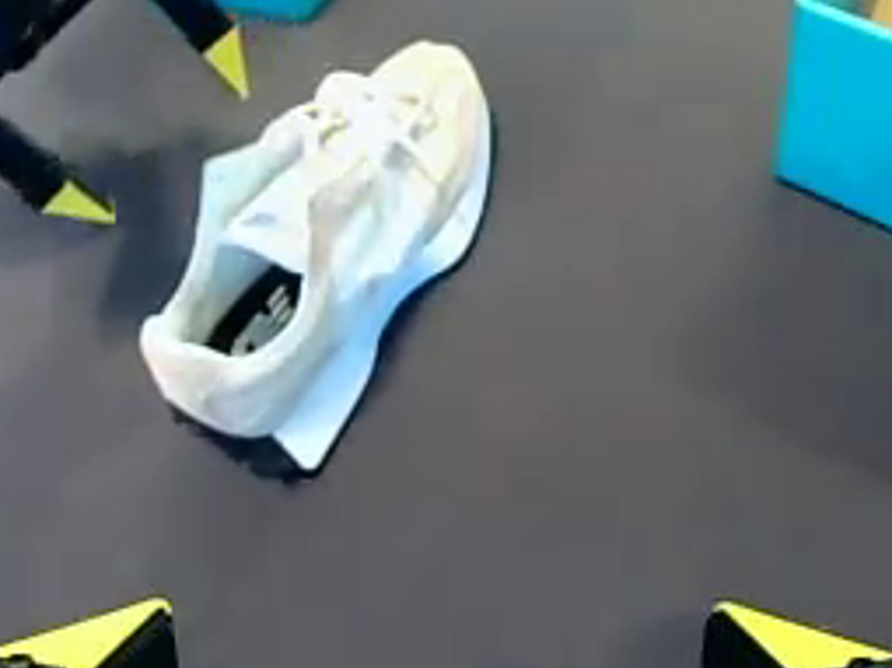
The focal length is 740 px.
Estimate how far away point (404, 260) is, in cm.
40.8
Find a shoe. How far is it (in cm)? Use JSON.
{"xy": [330, 222], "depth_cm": 36.1}
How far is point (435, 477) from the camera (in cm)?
39.8
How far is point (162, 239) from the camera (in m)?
0.530
